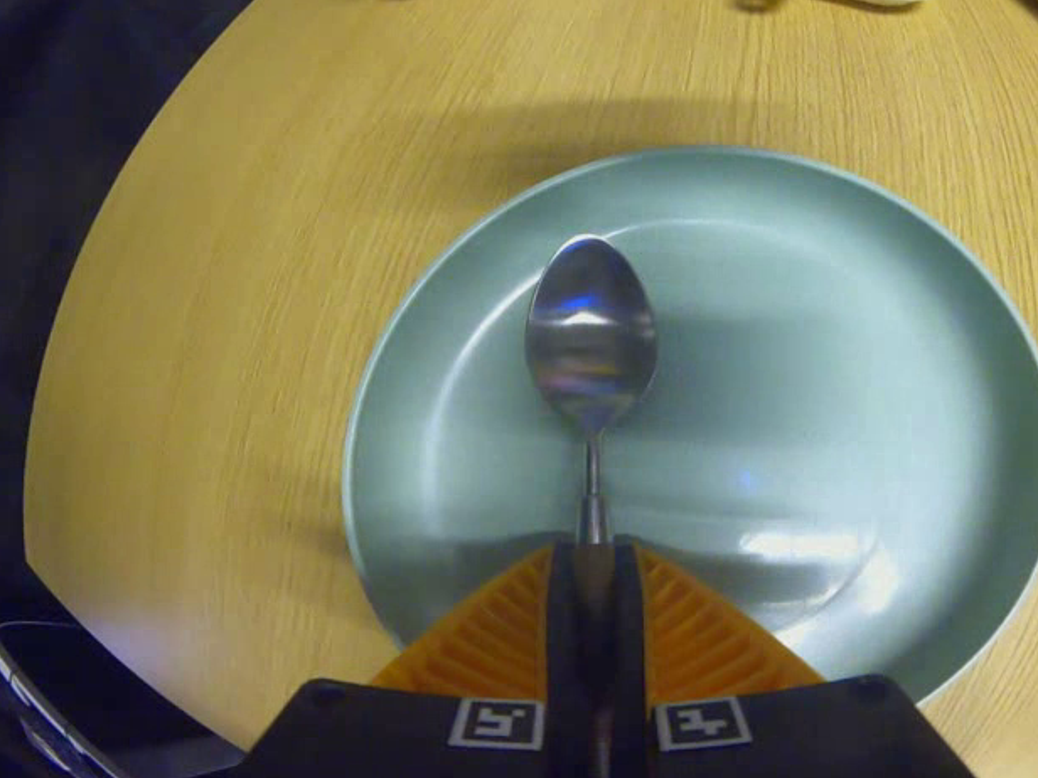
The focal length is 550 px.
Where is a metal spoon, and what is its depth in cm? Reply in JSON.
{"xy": [592, 322], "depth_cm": 16.3}
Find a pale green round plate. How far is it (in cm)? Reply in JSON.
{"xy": [831, 457], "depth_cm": 15.0}
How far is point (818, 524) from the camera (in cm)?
14.5
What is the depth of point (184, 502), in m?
0.195
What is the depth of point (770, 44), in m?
0.210
